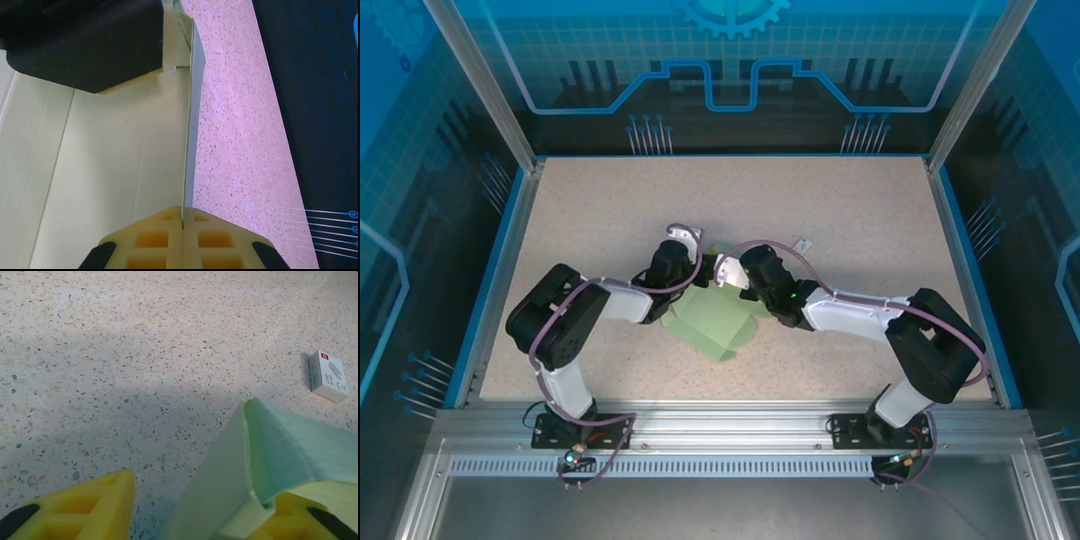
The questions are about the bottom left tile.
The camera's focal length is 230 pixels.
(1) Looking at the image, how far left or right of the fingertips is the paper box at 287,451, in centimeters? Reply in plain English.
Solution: The arm's lateral step to align the jaws with the paper box at 287,451 is 3.0 cm to the right.
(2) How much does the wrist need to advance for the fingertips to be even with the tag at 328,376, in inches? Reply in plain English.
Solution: In the gripper's forward direction, the gap from the tips to the tag at 328,376 measures 6.1 in.
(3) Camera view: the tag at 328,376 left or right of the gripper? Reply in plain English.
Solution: The side of the gripper that the tag at 328,376 is on is the right.
